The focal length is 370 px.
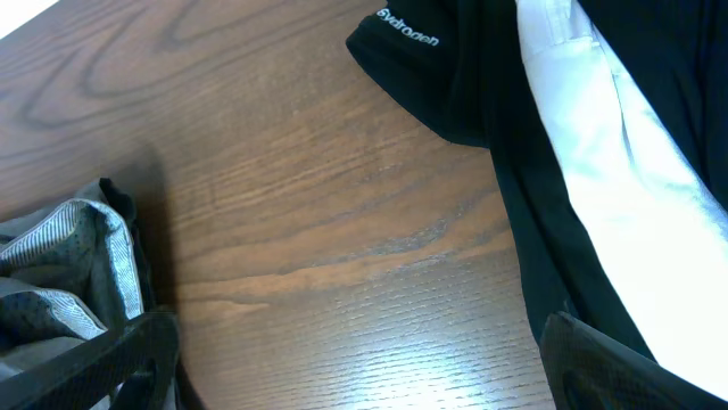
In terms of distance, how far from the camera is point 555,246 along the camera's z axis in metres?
0.203

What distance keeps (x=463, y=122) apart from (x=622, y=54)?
3.36 inches

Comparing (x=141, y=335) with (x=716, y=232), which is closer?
(x=141, y=335)

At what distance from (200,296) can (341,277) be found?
0.408 feet

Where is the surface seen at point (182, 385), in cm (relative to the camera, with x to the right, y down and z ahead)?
(-14.5, 14.9, 29.9)

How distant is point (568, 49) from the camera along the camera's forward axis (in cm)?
19.6

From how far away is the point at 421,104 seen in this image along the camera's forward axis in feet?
0.785

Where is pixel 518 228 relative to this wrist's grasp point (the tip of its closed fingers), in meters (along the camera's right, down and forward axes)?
(0.090, -0.021, 0.114)

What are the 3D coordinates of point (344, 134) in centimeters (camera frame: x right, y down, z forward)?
(-1.2, -4.9, 26.4)

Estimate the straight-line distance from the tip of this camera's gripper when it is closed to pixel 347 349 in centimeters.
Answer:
17.3

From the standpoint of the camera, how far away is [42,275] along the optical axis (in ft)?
0.961

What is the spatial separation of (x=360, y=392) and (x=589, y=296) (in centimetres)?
15.6

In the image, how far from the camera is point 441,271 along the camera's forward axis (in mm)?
237

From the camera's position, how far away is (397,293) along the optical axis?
0.804 ft

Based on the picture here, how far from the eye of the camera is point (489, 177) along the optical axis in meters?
0.230

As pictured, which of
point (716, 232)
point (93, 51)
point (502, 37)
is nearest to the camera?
point (716, 232)

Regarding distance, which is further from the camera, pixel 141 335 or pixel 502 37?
pixel 502 37

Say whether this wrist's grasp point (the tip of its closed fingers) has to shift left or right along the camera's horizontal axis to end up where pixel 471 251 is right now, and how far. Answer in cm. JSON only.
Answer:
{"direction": "right", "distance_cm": 7.0}

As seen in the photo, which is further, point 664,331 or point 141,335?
point 664,331

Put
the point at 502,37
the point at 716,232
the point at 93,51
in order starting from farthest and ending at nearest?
the point at 93,51 → the point at 502,37 → the point at 716,232

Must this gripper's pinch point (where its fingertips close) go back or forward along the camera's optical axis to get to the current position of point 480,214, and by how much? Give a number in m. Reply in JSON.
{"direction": "forward", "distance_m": 0.136}

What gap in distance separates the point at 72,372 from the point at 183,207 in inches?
10.52

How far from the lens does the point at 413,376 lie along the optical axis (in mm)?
239

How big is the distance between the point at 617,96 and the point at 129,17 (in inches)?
15.72

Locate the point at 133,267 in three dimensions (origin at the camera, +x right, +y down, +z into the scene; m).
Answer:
(-0.176, 0.050, 0.284)

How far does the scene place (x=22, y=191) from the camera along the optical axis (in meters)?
0.378

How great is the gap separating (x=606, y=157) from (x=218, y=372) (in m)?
0.303
